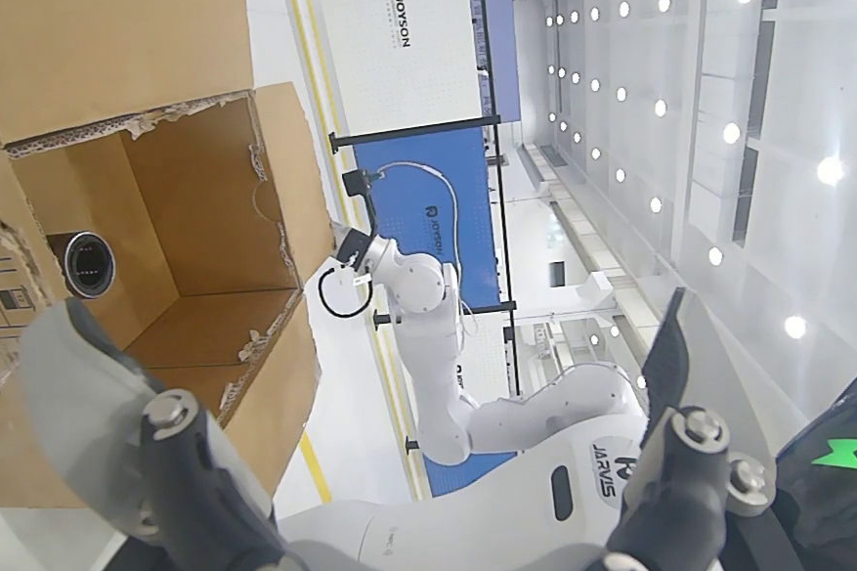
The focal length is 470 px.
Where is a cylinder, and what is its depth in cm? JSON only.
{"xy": [89, 264], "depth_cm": 34.9}
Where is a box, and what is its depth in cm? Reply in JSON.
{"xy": [171, 220], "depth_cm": 52.1}
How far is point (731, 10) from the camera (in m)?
5.842
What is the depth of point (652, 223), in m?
8.124
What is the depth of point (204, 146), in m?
0.483
